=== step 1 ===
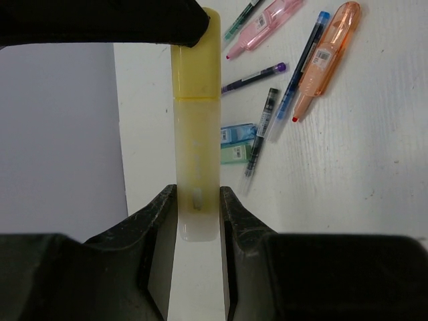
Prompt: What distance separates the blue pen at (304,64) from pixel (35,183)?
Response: roughly 57.8cm

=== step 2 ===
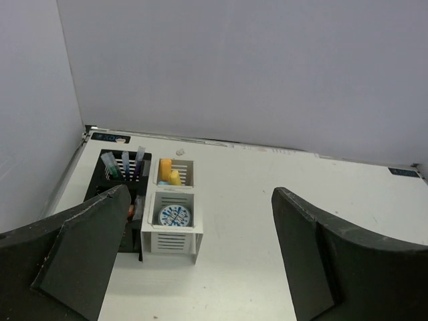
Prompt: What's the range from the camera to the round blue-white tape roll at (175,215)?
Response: roughly 51.7cm

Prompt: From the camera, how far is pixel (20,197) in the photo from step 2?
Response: roughly 51.8cm

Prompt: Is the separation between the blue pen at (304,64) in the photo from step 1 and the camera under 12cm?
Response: no

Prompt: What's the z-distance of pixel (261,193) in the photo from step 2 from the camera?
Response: roughly 72.1cm

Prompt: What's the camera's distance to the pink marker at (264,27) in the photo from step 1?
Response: roughly 29.8cm

